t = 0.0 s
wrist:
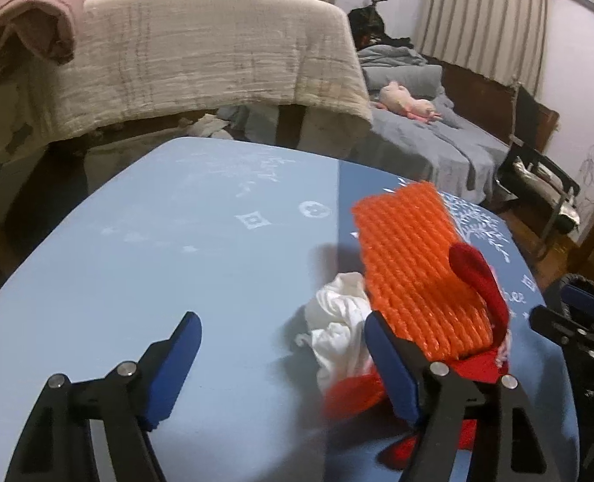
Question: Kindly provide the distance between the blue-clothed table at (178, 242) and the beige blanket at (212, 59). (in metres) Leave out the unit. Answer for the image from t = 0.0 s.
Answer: 0.394

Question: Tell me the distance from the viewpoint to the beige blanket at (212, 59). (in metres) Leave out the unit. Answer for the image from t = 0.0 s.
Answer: 0.397

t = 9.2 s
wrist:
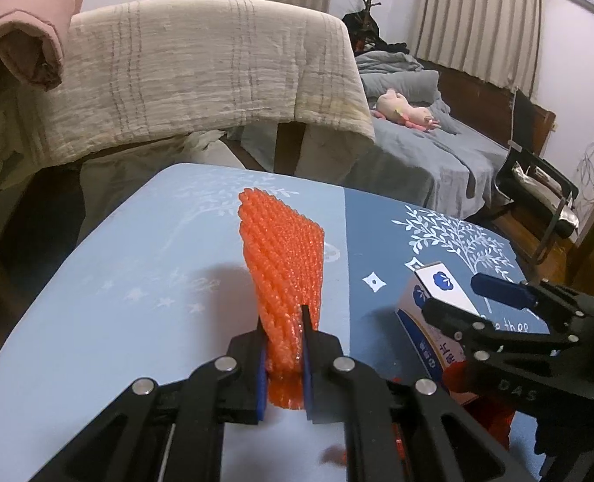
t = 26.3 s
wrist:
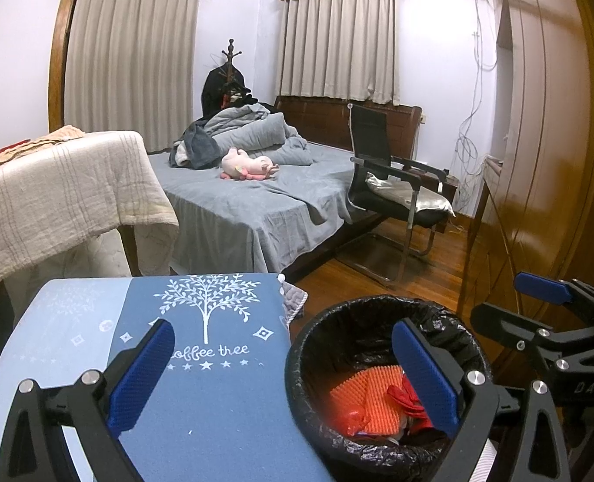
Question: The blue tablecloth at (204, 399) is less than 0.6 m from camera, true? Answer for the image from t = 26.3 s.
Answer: yes

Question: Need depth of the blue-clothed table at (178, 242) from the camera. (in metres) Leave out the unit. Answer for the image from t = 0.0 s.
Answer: 0.207

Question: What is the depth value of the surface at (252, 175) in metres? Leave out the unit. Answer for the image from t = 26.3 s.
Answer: 1.329

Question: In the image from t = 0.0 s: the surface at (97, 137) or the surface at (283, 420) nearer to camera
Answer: surface at (283, 420)

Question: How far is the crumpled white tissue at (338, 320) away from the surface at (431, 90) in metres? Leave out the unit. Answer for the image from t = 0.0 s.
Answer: 1.764

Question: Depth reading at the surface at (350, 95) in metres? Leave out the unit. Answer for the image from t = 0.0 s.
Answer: 0.518

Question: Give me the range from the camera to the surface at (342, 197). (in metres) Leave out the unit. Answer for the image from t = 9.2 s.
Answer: 0.354

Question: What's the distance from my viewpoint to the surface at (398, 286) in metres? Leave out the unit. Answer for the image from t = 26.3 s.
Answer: 1.427

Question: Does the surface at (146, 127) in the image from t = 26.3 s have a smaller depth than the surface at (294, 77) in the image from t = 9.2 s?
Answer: no

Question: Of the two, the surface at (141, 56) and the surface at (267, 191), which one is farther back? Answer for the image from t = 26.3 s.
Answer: surface at (141, 56)

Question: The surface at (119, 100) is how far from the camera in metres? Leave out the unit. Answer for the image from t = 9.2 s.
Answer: 0.330

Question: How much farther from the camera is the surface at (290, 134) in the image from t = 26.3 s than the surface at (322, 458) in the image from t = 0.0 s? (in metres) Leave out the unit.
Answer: 1.839

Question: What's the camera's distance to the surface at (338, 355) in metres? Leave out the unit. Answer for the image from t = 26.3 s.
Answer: 0.446

